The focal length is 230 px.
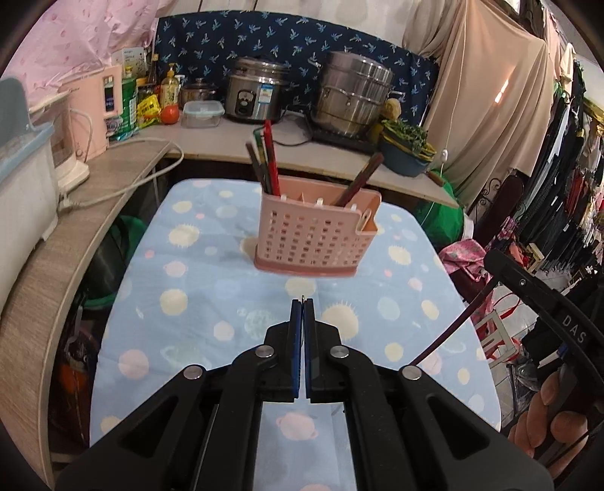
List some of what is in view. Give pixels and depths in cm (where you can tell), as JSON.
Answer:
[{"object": "pink caddy", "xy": [315, 241], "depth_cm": 34.9}, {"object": "blue tablecloth", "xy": [196, 287], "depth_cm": 33.4}, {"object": "thin metal utensil", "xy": [303, 298]}]

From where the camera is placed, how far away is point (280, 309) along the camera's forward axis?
34.3 cm

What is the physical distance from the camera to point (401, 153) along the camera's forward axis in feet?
2.446

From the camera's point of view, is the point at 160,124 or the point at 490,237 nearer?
the point at 160,124

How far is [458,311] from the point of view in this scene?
41.5 cm

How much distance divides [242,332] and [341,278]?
198 mm

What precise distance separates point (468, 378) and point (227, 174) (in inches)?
30.67

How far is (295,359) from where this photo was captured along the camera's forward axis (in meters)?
0.076

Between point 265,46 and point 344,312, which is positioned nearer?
point 344,312

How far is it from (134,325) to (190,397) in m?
0.303

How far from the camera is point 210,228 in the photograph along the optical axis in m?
0.430

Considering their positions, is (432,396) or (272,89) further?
(272,89)

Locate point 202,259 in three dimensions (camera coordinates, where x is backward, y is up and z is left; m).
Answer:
(-0.374, -0.025, 0.172)

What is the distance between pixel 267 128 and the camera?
23.5cm

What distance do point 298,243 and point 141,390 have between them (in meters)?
0.313

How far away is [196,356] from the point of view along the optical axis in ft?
0.851

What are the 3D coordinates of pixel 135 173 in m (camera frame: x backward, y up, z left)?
(-0.395, 0.157, 0.366)

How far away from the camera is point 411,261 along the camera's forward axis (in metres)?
0.494
